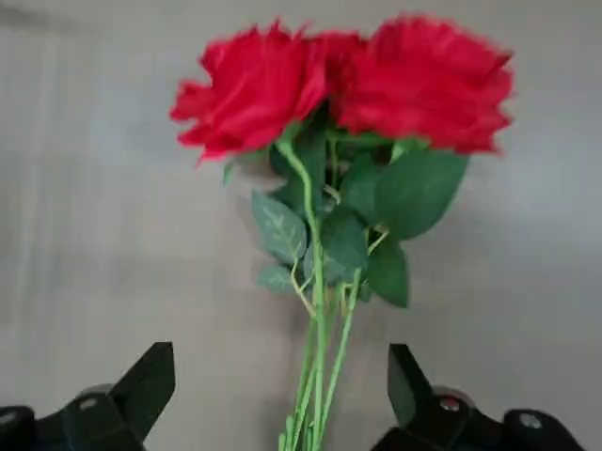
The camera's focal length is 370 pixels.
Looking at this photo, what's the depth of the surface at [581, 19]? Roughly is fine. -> 11in
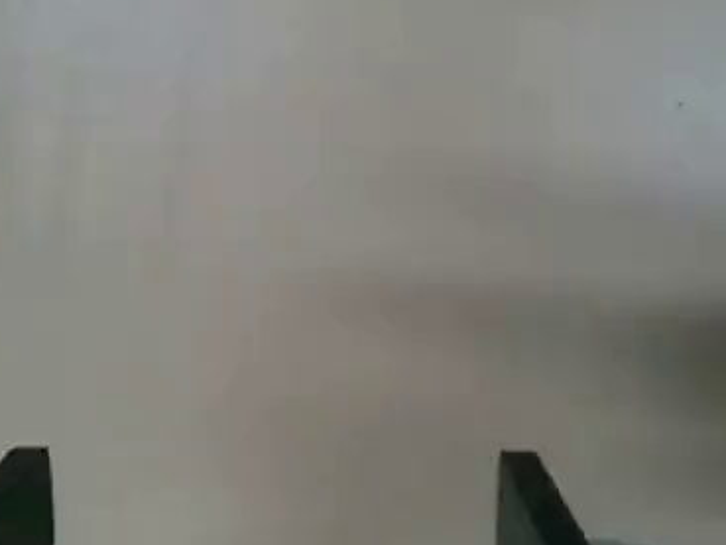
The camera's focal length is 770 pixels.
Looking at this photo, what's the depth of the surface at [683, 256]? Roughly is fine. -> 24in
